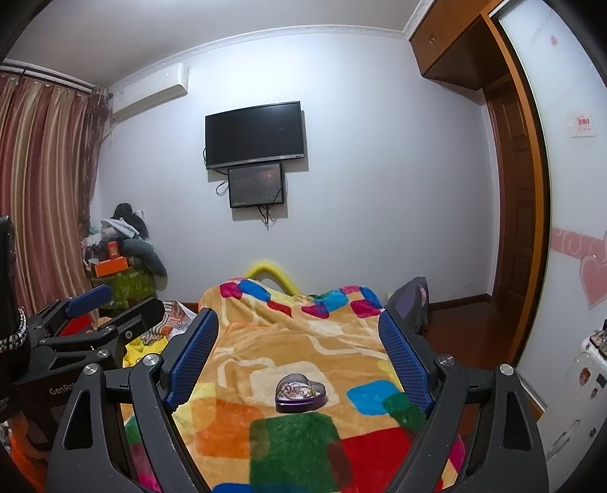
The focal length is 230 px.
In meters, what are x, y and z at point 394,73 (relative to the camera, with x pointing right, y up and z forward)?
(0.811, 1.456, 1.378)

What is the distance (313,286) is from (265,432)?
146.6cm

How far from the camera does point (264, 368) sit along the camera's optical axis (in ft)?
1.687

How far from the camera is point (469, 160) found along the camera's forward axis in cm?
147.7

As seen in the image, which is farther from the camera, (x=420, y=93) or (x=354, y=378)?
(x=420, y=93)

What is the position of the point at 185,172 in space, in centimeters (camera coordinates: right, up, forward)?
(-87.7, 62.8, 165.0)

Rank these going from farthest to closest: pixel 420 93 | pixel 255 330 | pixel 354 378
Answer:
pixel 420 93
pixel 255 330
pixel 354 378

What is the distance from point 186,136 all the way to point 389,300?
2065 millimetres

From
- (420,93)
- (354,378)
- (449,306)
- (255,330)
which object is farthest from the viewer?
(449,306)

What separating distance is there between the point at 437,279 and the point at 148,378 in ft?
6.776

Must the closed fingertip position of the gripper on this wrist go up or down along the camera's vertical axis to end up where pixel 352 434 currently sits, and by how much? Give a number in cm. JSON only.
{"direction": "down", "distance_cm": 26.3}

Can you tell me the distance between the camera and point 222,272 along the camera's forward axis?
1791 millimetres

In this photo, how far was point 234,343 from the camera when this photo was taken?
689mm

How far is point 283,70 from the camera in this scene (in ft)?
4.729

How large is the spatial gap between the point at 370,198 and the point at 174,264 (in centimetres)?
166.1

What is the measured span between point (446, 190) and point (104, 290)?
203.0cm

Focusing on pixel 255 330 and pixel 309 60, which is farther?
pixel 309 60

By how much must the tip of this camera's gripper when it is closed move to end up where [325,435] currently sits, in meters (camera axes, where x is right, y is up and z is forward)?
(0.048, -0.270, 0.170)

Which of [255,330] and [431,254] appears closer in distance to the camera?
[255,330]

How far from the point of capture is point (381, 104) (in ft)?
4.773

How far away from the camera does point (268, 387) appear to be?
1.471ft

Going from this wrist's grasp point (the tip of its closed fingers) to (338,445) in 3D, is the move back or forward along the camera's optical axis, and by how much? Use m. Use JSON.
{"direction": "forward", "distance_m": 0.142}

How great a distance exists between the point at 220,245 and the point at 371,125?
146.7 cm

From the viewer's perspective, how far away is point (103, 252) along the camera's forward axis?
133.9 centimetres

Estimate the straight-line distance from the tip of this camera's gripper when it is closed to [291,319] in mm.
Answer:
725

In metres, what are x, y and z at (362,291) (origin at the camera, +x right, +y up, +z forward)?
(0.293, -0.177, 0.991)

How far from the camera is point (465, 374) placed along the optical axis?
0.235ft
